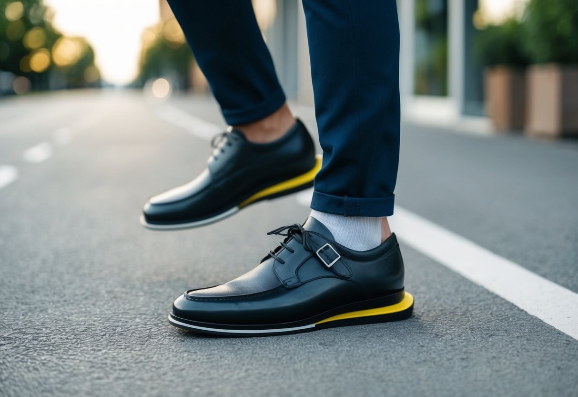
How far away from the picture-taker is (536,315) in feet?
4.03

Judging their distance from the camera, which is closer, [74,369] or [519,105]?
[74,369]

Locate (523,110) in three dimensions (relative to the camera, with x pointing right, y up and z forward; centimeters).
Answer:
(233, 87, 651)

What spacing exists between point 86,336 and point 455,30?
8502 millimetres

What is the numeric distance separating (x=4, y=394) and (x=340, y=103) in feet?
2.30

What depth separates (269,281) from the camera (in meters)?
1.16

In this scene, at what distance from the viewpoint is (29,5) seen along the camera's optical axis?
51.1 m

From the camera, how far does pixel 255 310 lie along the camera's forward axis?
44.3 inches

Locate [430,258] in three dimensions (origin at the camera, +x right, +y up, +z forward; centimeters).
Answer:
(38, -16, 174)

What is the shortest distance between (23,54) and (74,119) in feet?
165

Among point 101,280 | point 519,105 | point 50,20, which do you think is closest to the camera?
point 101,280

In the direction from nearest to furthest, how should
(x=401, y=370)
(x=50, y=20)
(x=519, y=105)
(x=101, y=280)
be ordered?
(x=401, y=370) → (x=101, y=280) → (x=519, y=105) → (x=50, y=20)

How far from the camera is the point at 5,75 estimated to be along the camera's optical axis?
3800 centimetres

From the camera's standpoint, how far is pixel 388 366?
99 centimetres

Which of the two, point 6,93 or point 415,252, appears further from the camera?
point 6,93

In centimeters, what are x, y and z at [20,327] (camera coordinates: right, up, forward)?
(-49, -24, 121)

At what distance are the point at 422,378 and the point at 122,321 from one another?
23.1 inches

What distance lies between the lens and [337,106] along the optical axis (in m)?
1.16

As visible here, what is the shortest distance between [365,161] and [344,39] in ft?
0.71

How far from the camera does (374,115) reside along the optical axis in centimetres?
116

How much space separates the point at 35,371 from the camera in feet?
3.23

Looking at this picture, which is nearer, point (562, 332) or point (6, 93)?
point (562, 332)

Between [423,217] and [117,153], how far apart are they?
346 centimetres
